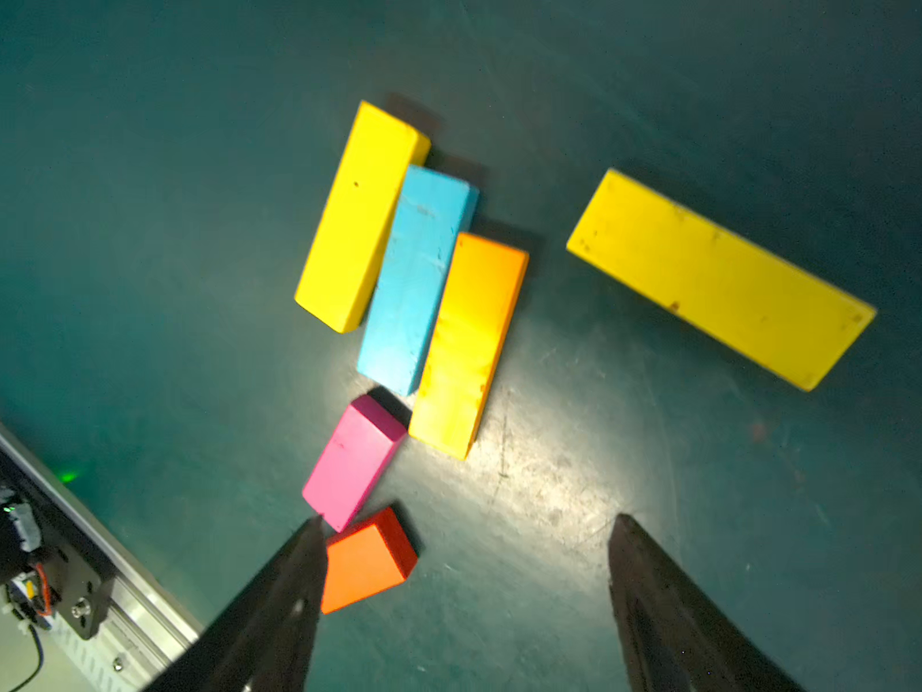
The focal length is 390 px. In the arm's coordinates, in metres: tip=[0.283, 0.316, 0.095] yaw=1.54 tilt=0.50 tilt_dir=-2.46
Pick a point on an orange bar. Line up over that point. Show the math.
Orange bar: at (372, 556)
Where the gripper would land: (522, 439)
Error right in the picture ≈ -0.070 m
Error up in the picture ≈ -0.060 m
Picture right, in the arm's axes = (cos(yaw), sin(yaw)) = (cos(1.54), sin(1.54)) = (0.031, 1.000)
Picture up, in the arm's axes = (-sin(yaw), cos(yaw)) = (-1.000, 0.031)
Move = error right · picture right + error up · picture up = -0.070 · (0.031, 1.000) + (-0.060) · (-1.000, 0.031) = (0.058, -0.072) m
Goal = tip + move = (0.283, 0.316) + (0.058, -0.072) = (0.341, 0.244) m
Distance to move = √(0.058² + (-0.072)²) = 0.092 m
Lined up before moving (within 0.02 m)? 0.092 ≥ 0.02, so no
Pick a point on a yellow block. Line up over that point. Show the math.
Yellow block: at (729, 286)
Where the gripper would land: (522, 439)
Error right in the picture ≈ 0.070 m
Error up in the picture ≈ 0.062 m
Picture right, in the arm's axes = (cos(yaw), sin(yaw)) = (cos(1.54), sin(1.54)) = (0.031, 1.000)
Picture up, in the arm's axes = (-sin(yaw), cos(yaw)) = (-1.000, 0.031)
Move = error right · picture right + error up · picture up = 0.070 · (0.031, 1.000) + 0.062 · (-1.000, 0.031) = (-0.060, 0.072) m
Goal = tip + move = (0.283, 0.316) + (-0.060, 0.072) = (0.223, 0.388) m
Distance to move = √((-0.060)² + 0.072²) = 0.094 m
Lined up before moving (within 0.02 m)? 0.094 ≥ 0.02, so no
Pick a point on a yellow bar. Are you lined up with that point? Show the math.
Yellow bar: at (487, 265)
Where the gripper would land: (522, 439)
Error right in the picture ≈ -0.012 m
Error up in the picture ≈ 0.070 m
Picture right, in the arm's axes = (cos(yaw), sin(yaw)) = (cos(1.54), sin(1.54)) = (0.031, 1.000)
Picture up, in the arm's axes = (-sin(yaw), cos(yaw)) = (-1.000, 0.031)
Move = error right · picture right + error up · picture up = -0.012 · (0.031, 1.000) + 0.070 · (-1.000, 0.031) = (-0.070, -0.010) m
Goal = tip + move = (0.283, 0.316) + (-0.070, -0.010) = (0.213, 0.306) m
Distance to move = √((-0.070)² + (-0.010)²) = 0.071 m
Lined up (within 0.02 m)? 0.071 ≥ 0.02, so no
